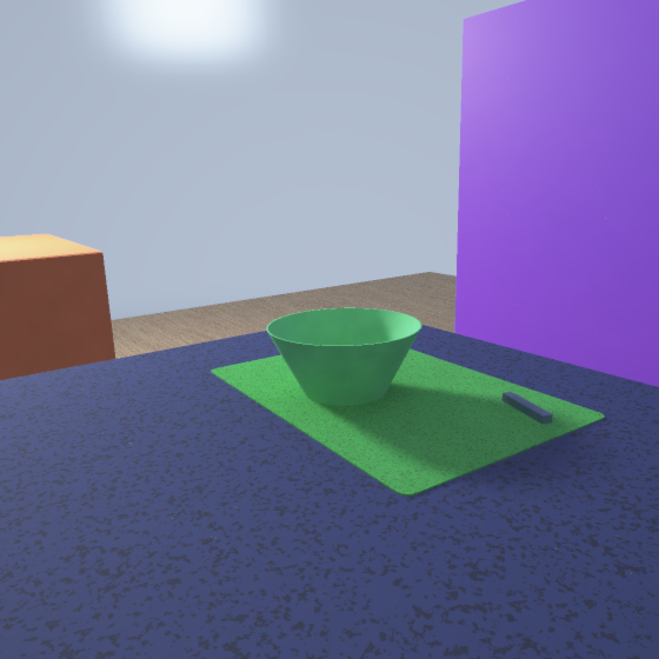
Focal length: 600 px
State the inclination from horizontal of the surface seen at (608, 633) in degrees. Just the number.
0
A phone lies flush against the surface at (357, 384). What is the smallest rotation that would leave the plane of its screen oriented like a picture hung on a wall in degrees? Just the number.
27
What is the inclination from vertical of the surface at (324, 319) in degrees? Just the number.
26
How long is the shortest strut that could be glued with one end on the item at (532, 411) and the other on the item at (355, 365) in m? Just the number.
0.11
